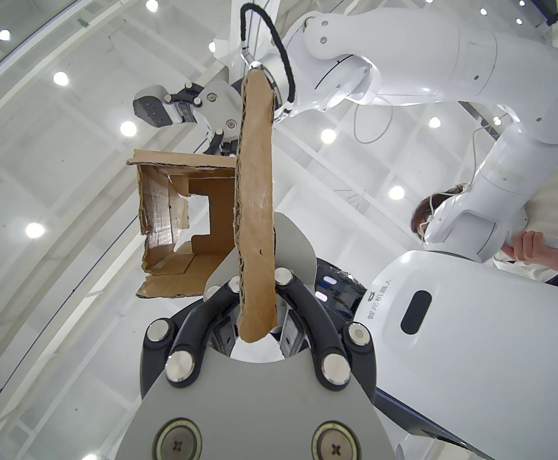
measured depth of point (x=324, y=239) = 4.03 m
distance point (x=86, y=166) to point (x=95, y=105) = 1.03 m
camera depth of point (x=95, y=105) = 3.29 m
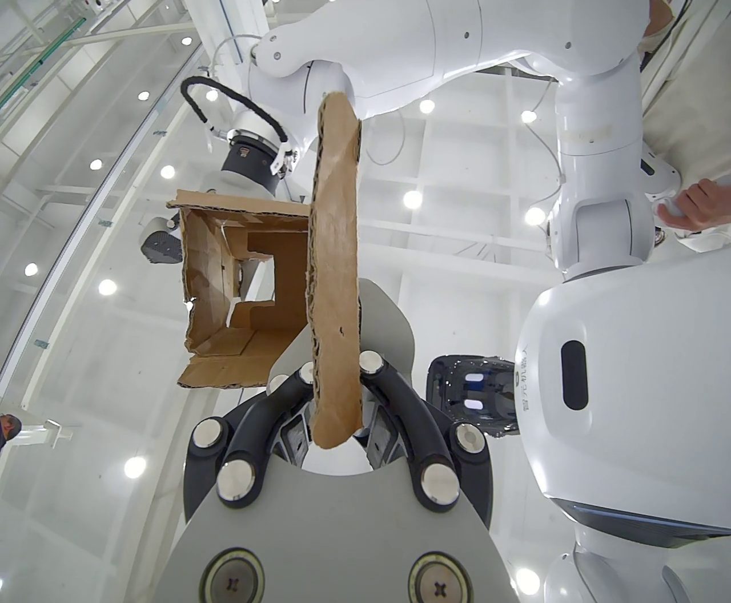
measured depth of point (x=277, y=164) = 0.28 m
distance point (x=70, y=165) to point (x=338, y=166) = 6.23 m
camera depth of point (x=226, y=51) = 2.63 m
